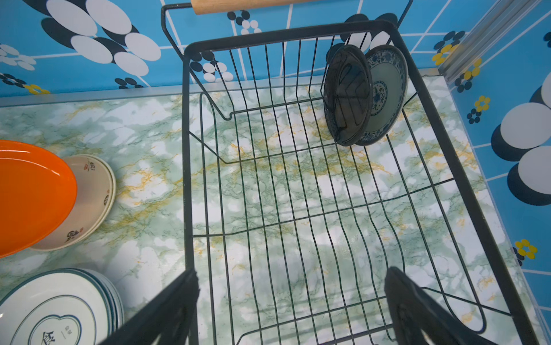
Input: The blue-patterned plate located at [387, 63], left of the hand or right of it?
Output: right
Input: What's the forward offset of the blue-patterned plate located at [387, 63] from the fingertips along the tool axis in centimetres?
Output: ~27 cm
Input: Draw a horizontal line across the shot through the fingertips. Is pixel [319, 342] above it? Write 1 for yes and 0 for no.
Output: 0
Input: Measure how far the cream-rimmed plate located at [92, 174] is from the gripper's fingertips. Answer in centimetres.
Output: ~44 cm
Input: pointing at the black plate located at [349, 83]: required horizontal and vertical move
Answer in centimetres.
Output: right 10 cm, up 6 cm
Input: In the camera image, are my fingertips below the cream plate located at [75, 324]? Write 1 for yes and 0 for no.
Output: 0
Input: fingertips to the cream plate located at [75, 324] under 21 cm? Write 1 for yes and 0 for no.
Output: 0
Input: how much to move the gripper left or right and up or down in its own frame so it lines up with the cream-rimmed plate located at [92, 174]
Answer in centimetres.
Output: left 36 cm, down 8 cm
